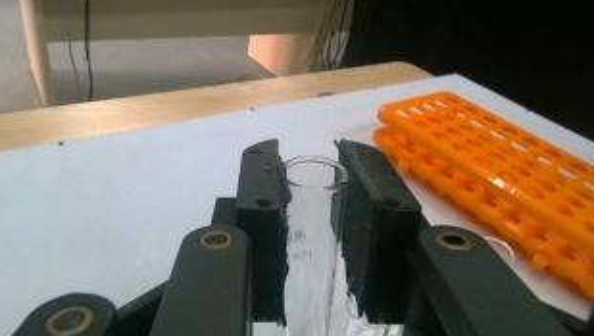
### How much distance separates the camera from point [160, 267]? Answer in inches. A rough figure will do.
Roughly 10 in.

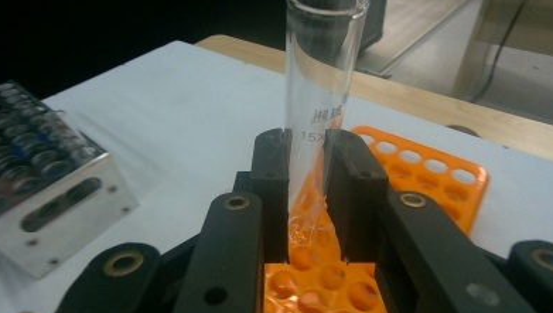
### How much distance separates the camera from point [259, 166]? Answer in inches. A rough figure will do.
Roughly 3 in.

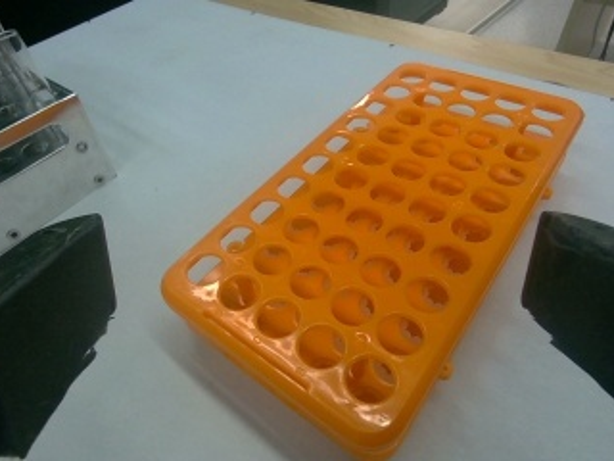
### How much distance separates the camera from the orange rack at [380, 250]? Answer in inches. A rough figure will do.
Roughly 8 in.

